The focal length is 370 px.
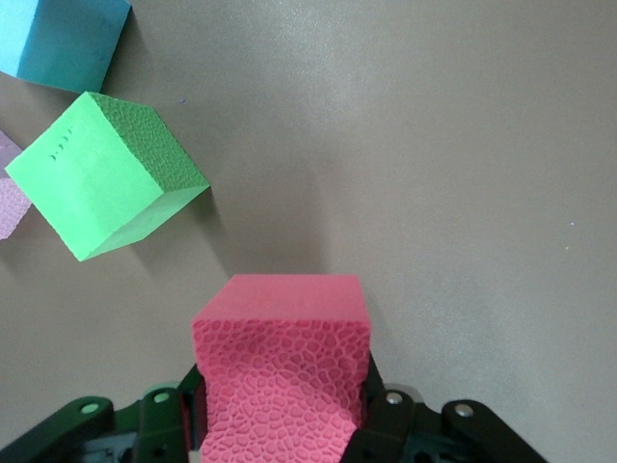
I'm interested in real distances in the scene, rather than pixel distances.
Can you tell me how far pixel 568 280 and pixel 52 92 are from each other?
342 mm

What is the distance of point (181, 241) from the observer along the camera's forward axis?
0.811ft

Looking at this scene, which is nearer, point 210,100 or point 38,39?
point 38,39

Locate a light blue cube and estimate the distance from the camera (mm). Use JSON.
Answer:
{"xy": [63, 38], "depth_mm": 190}

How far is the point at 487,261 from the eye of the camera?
228 millimetres

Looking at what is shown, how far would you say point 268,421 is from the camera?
0.131 meters

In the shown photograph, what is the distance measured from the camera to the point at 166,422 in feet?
0.329

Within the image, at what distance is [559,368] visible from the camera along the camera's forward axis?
0.237 m

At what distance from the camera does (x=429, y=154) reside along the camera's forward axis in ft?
0.717

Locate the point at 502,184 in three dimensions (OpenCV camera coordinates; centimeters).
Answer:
(11.2, -3.0, 21.8)

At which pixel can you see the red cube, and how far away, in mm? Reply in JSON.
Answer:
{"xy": [283, 376], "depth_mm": 129}

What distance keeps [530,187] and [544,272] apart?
2.09 inches

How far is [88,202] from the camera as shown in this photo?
18.7cm

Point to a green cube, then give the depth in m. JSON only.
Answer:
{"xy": [101, 173], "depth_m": 0.183}

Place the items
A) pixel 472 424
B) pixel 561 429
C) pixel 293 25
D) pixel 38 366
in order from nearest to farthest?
1. pixel 472 424
2. pixel 293 25
3. pixel 561 429
4. pixel 38 366

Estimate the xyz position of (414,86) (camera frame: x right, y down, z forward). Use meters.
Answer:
(0.058, -0.085, 0.212)

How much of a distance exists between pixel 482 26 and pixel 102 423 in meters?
0.246

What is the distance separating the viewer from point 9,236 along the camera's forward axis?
26.0cm

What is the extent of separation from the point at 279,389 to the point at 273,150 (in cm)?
14.5
